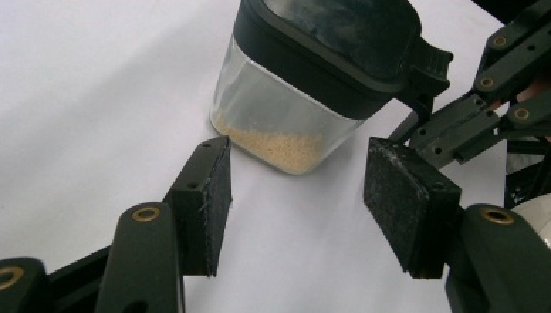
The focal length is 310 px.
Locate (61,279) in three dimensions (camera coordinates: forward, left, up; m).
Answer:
(0.061, 0.044, -0.025)

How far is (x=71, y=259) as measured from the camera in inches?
5.13

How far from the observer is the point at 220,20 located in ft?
0.74

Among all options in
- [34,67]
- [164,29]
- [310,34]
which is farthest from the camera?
[164,29]

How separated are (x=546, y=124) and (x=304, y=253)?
127 mm

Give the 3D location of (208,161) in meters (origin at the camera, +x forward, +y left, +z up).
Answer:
(0.088, 0.019, -0.001)

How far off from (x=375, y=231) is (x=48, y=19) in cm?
23.5

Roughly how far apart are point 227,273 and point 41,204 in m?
0.09

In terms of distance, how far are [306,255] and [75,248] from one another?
0.11m

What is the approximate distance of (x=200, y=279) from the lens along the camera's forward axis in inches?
5.75

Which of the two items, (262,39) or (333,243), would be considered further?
(333,243)

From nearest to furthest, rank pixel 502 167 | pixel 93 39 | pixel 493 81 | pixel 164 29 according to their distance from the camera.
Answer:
pixel 493 81, pixel 93 39, pixel 164 29, pixel 502 167

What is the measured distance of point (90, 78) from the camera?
0.557 feet

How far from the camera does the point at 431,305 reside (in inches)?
7.33

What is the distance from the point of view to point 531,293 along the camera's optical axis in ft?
0.17

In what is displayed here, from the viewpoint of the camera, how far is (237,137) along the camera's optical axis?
17.5 cm

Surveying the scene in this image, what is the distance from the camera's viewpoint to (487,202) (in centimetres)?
24.4

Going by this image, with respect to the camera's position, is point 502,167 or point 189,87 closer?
point 189,87

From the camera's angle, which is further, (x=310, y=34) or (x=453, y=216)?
(x=310, y=34)

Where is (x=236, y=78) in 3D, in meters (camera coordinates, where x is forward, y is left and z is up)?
(0.145, 0.019, 0.036)

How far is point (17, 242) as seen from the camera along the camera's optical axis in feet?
0.41

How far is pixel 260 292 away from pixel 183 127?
9.9 centimetres

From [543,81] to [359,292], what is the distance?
0.14 meters
